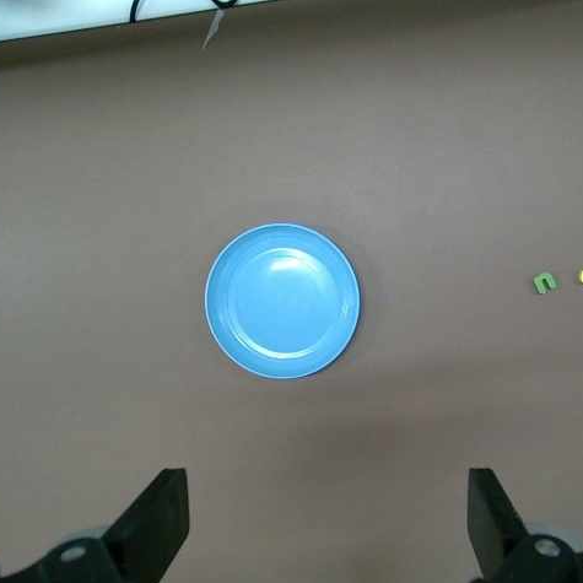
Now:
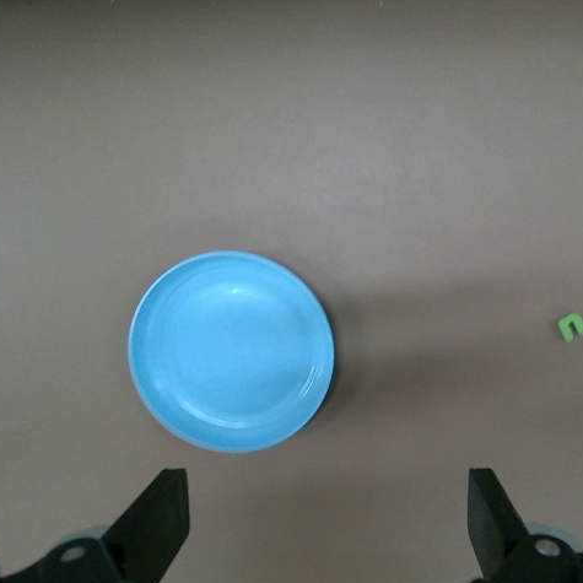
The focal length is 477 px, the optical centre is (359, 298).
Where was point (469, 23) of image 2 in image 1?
[459, 57]
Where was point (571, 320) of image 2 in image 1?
[544, 278]
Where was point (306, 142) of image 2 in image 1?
[339, 144]
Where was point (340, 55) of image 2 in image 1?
[365, 81]
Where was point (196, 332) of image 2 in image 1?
[255, 285]
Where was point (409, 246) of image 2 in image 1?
[416, 220]
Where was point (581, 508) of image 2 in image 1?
[558, 433]
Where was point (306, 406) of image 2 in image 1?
[337, 343]
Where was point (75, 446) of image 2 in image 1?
[158, 376]
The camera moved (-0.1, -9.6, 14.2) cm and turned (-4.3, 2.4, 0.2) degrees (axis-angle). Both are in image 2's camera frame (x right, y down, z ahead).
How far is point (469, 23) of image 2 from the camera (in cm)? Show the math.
In image 1: (459, 57)
Lens distortion: small
Corrected for the turn = (459, 57) rotated by (4.3, -2.4, -0.2) degrees = (441, 12)
Disparity in x = 441 − 469 = -28 px
Pixels from centre = 441 − 359 = 82 px
Depth = (focal length × move right − pixels from centre × move ahead) / disparity = (477 × (-0.1) − 82 × 14.2) / (-28) = (-47.7 − 1164.4) / (-28) = -1212.1 / (-28) = 43.3 cm
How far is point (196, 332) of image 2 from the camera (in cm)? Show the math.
In image 1: (255, 285)
Lens distortion: small
Corrected for the turn = (255, 285) rotated by (4.3, -2.4, -0.2) degrees = (233, 249)
Disparity in y = 249 − 332 = -83 px
Pixels from centre = 249 − 298 = -49 px
Depth = (focal length × move down − pixels from centre × move ahead) / disparity = (477 × (-9.6) − (-49) × 14.2) / (-83) = (-4579.2 − (-695.8)) / (-83) = -3883.4 / (-83) = 46.8 cm
